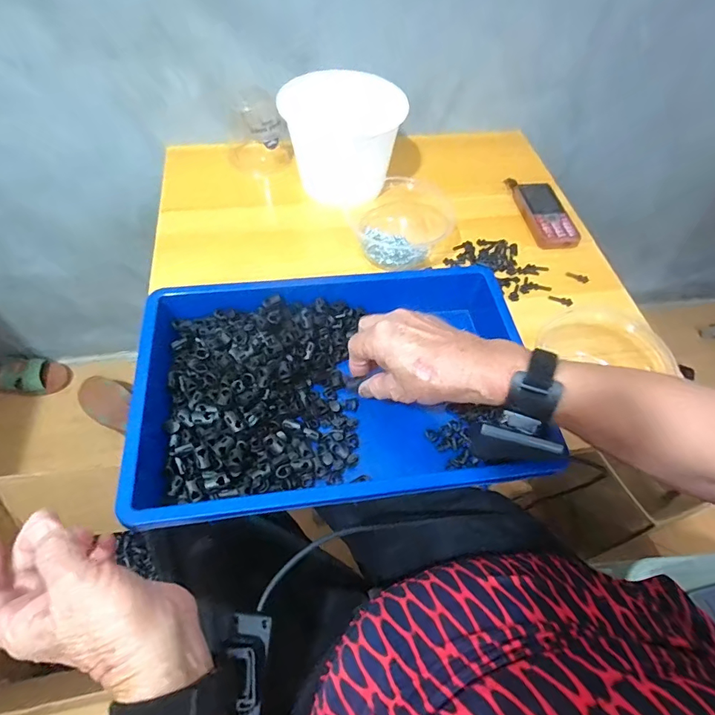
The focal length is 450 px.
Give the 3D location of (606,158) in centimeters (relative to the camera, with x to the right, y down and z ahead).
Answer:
(50.0, -39.1, 91.4)

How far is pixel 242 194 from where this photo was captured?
717 millimetres

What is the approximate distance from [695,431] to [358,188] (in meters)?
0.53

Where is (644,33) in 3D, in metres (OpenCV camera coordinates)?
(0.456, -0.507, 0.738)

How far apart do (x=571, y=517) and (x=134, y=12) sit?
1.04 m

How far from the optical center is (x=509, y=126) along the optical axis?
807mm

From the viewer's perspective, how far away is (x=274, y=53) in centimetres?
66.7

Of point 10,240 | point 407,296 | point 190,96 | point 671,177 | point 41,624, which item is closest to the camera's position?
point 41,624

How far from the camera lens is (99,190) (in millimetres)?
809

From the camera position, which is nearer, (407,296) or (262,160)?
(407,296)

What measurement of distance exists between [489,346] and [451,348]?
0.103 feet

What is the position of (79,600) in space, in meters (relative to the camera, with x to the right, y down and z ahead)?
(-0.155, 0.137, 0.242)

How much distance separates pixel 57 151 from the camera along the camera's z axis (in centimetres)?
74.0

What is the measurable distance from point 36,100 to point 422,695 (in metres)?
0.86

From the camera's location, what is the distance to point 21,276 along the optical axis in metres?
0.91

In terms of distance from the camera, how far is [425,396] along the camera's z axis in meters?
0.37

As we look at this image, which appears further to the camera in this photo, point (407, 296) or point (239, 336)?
point (407, 296)

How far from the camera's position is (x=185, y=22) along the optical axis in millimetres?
626

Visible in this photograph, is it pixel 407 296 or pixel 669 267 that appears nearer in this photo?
pixel 407 296

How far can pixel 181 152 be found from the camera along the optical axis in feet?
2.27

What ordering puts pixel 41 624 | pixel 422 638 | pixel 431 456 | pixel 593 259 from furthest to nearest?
pixel 593 259, pixel 431 456, pixel 422 638, pixel 41 624

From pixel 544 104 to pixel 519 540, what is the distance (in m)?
0.74

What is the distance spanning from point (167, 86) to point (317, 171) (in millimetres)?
252
